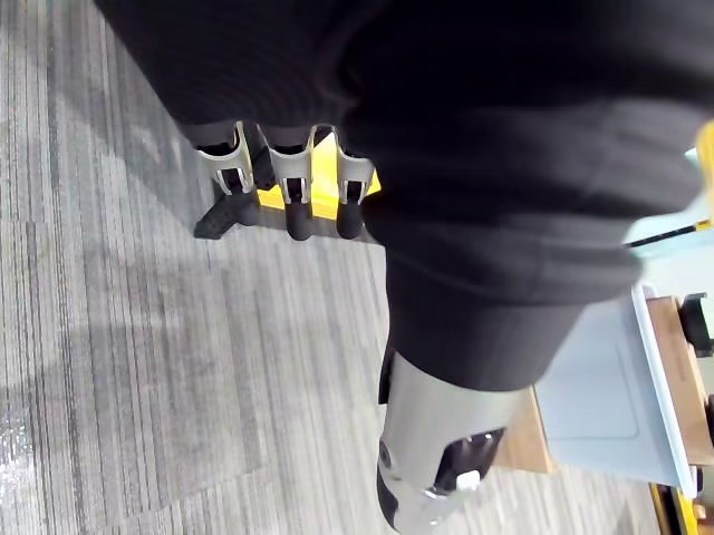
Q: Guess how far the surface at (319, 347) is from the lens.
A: 741 mm
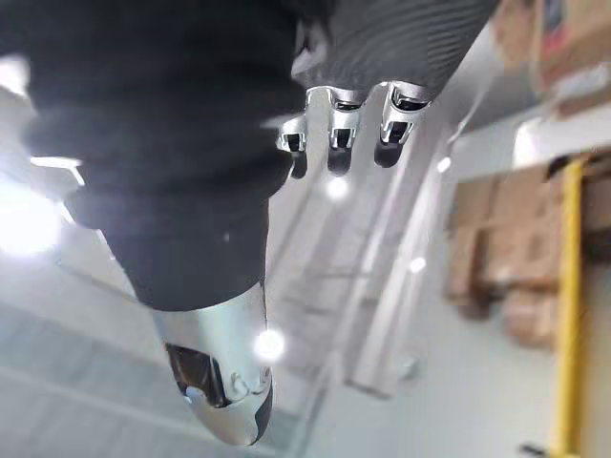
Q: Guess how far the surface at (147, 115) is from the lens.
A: 45 mm
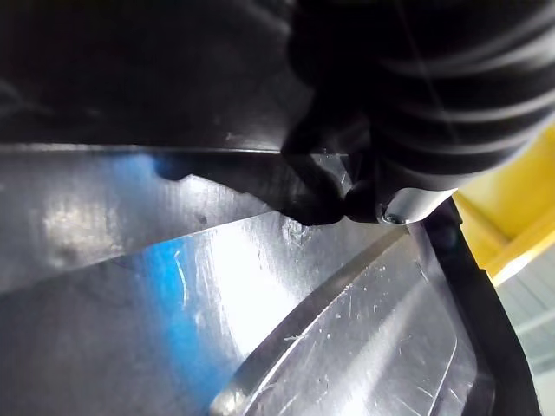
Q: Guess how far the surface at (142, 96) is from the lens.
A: 78 mm
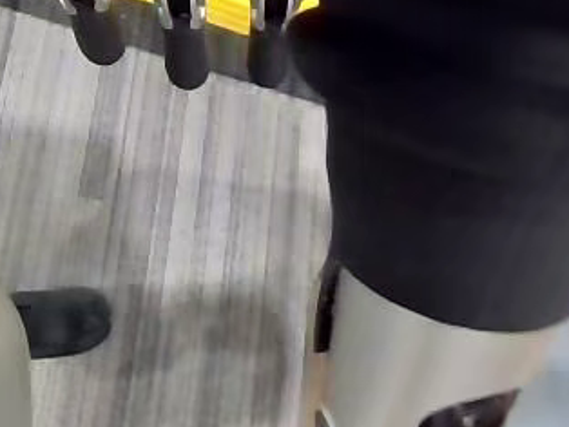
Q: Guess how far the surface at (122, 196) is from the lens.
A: 618 mm
